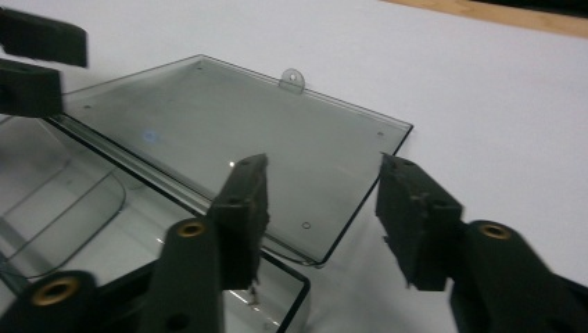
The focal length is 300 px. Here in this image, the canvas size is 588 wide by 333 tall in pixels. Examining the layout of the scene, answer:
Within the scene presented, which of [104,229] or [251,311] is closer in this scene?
[251,311]

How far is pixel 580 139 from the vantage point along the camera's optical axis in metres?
0.18

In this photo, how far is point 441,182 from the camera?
168 millimetres

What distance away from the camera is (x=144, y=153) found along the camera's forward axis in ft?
0.65

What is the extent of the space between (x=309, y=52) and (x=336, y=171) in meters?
0.13

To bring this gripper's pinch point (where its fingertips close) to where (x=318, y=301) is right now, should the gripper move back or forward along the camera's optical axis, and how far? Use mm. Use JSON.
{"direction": "forward", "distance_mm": 22}

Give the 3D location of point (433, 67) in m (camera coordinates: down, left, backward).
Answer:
(-0.076, -0.108, -0.231)

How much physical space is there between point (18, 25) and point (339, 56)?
0.681ft

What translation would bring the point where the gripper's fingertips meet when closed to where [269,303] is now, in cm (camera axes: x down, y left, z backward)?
(5.5, 1.9, -2.2)

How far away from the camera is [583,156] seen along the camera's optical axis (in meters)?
0.17

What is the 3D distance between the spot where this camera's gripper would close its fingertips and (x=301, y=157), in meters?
0.07

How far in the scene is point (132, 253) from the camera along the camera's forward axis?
0.15 m

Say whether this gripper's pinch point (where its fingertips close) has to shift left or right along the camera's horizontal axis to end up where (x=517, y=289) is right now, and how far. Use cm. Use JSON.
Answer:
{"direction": "right", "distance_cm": 2.9}

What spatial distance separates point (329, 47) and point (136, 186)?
186 millimetres

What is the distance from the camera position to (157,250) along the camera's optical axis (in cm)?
15.4

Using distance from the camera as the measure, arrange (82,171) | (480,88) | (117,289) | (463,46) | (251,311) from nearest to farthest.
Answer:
(117,289)
(251,311)
(82,171)
(480,88)
(463,46)

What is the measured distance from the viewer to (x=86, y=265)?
15.1cm

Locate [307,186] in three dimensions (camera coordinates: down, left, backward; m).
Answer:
(0.012, -0.008, -0.173)

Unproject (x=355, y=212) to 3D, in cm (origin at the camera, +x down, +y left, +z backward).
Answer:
(2.5, -3.3, -16.0)

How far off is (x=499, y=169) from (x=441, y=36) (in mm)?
142

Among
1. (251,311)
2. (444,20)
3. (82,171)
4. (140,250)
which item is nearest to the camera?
(251,311)

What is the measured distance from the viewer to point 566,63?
0.22 meters

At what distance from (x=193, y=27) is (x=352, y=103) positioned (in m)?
0.19

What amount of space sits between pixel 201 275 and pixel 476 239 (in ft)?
0.19

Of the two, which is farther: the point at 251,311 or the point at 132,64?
the point at 132,64

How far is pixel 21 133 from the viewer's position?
21.9 centimetres

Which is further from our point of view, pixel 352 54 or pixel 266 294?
pixel 352 54
